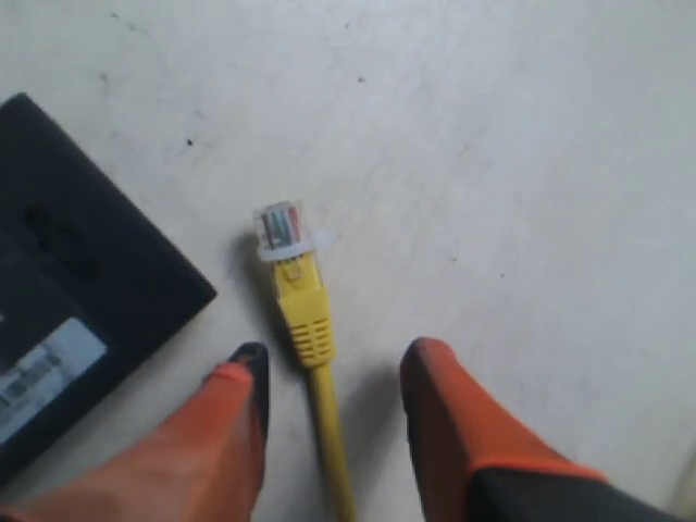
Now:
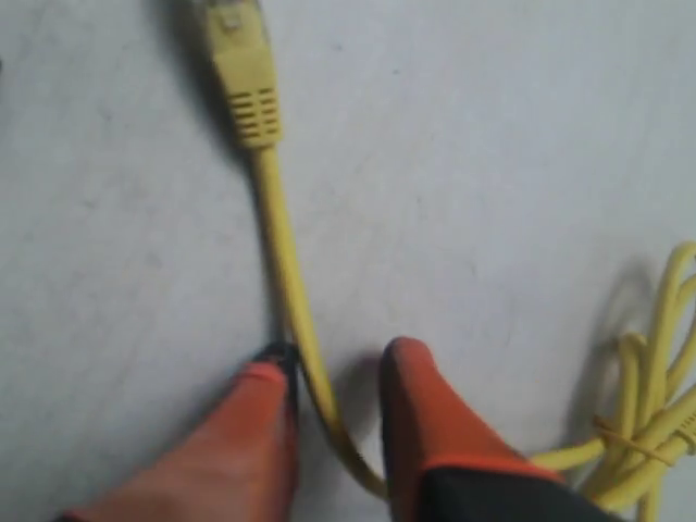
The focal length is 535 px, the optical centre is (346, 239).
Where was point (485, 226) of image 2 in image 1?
[558, 413]
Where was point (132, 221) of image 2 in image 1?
hidden
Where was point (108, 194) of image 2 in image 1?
hidden
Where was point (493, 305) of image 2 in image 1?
hidden
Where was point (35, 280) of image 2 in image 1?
hidden
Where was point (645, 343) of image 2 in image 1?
out of view
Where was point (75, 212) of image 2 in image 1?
hidden
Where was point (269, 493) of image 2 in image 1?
on the gripper
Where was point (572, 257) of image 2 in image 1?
[647, 444]
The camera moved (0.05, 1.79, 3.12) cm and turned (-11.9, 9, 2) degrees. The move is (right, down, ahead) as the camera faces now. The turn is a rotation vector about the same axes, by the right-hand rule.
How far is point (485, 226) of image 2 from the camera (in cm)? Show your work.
Same point in image 1: (558, 413)
Lens distortion: small
With the camera's turn undone = (558, 413) rotated by (11.9, -9, -2) degrees = (462, 286)
Parallax in y = 286 − 226 = 60 px
Pixels from centre = 286 − 239 = 47 px
Depth = (focal length × move down − pixels from centre × move ahead) / parallax = (535 × 1.79 − 47 × 3.12) / 60 = (957.65 − 146.64) / 60 = 811.01 / 60 = 13.5 cm
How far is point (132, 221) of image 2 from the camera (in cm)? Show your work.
Same point in image 1: hidden, so can't triangulate
Depth ≈ 10.2 cm
